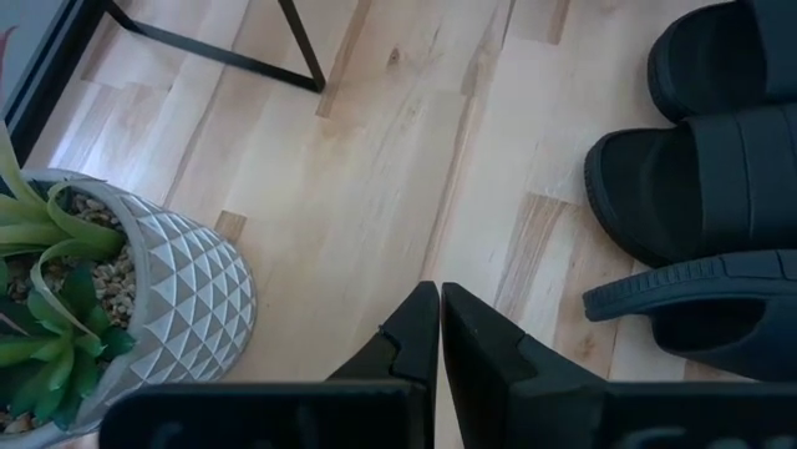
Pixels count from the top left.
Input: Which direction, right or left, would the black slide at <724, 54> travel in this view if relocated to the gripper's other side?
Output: Left
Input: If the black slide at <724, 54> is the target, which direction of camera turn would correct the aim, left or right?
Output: Right
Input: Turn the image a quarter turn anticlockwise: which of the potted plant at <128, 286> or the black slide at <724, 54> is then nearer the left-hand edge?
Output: The black slide
